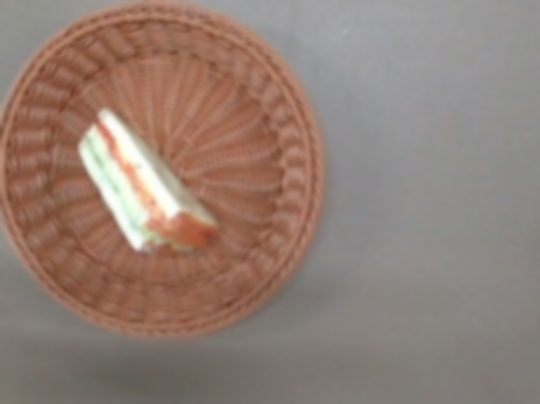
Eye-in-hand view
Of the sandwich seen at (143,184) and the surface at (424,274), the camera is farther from the surface at (424,274).
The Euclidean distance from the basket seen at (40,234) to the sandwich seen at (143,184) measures 0.140 m.
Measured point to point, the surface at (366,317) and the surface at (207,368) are 0.169 m apart.
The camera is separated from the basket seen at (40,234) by 0.592 m.
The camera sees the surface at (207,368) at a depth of 0.641 m.
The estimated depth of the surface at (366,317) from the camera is 0.636 m.
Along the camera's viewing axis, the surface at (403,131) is 0.616 m out.
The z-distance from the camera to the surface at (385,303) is 0.635 m.
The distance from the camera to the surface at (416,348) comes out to 0.640 m.
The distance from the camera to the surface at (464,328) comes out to 0.638 m.
